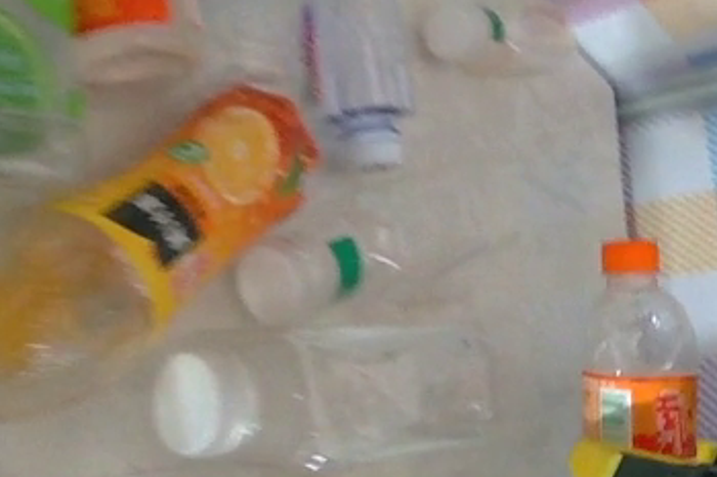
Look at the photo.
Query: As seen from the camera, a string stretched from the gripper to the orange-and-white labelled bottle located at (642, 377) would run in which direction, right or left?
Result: Right.
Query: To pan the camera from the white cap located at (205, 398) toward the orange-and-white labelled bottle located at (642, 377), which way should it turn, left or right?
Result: Right.
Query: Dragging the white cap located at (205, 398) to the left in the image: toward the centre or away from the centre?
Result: Away from the centre.
